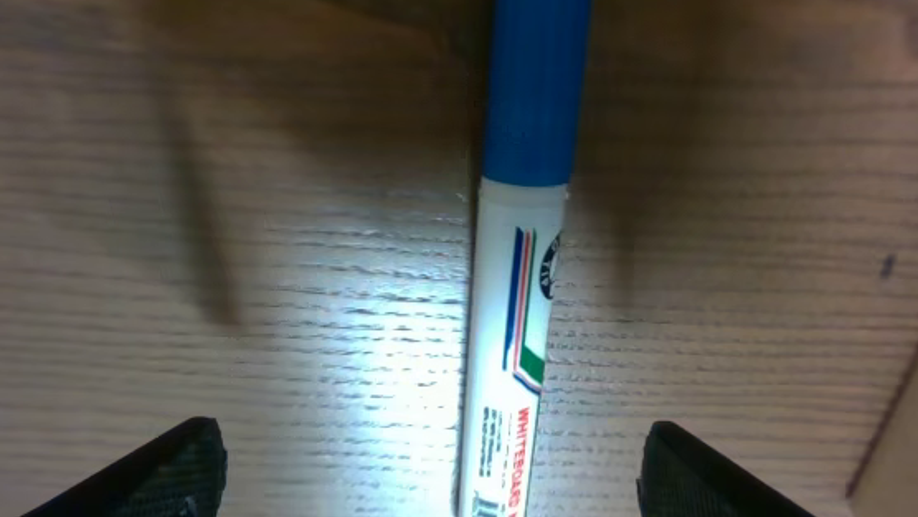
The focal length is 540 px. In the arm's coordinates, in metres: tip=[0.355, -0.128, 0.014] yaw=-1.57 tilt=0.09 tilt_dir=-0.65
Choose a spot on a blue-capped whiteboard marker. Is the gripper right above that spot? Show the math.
Blue-capped whiteboard marker: pixel (497, 405)
Where the gripper would land: (417, 381)
Offset right in the picture ≈ 0.015 m
Offset up in the picture ≈ 0.005 m (measured in the arm's xy plane; from this camera angle, the point appears below the landing spot)
Picture right, in the arm's axes = (cos(yaw), sin(yaw)) = (cos(-1.57), sin(-1.57)) = (0.001, -1.000)
Picture up, in the arm's axes = (-sin(yaw), cos(yaw)) = (1.000, 0.001)
Move = offset right × picture right + offset up × picture up = 0.015 × (0.001, -1.000) + 0.005 × (1.000, 0.001) = (0.005, -0.015) m
Goal = tip + move = (0.355, -0.128) + (0.005, -0.015) = (0.360, -0.143) m
Length of the move = √(0.005² + (-0.015)²) = 0.016 m
Lined up (within 0.02 m)? 0.016 < 0.02, so yes
